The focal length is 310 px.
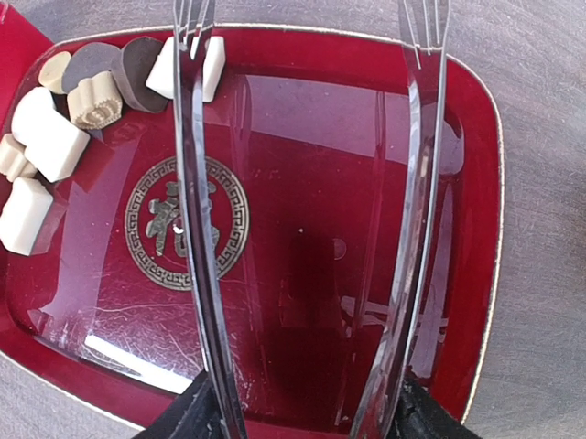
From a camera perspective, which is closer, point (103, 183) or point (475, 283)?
point (475, 283)

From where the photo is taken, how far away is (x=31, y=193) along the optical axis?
0.111 m

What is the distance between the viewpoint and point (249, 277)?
0.115 metres

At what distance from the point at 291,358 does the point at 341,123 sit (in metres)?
0.095

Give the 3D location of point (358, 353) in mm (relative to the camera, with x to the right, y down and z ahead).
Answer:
(23, 52, 110)

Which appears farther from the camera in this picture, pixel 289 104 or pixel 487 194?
pixel 289 104

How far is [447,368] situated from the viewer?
0.335 ft

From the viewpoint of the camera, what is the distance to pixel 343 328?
0.111 metres

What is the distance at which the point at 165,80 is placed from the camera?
0.109 m

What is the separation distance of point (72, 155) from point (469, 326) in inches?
7.07

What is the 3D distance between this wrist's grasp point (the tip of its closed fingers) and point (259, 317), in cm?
3.1

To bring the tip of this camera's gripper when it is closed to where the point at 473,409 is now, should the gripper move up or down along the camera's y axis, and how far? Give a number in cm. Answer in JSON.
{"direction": "down", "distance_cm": 3.1}

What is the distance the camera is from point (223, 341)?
0.110 m

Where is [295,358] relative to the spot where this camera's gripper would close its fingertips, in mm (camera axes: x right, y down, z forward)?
(-2, -1, 18)

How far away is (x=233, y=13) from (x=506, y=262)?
0.580 ft

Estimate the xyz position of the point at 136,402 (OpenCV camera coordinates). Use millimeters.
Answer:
(-67, 77, 102)

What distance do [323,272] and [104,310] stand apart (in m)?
0.097

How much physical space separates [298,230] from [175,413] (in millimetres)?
76

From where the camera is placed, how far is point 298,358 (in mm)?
110

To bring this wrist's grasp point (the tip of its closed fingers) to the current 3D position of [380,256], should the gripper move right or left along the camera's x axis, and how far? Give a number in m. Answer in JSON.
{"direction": "right", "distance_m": 0.030}

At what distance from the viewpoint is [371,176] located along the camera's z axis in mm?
118

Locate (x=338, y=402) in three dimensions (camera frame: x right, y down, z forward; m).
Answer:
(0.016, 0.073, 0.107)

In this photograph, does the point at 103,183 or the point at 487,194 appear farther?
the point at 103,183

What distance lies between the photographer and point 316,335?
11.1 centimetres

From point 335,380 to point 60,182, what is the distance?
157 millimetres
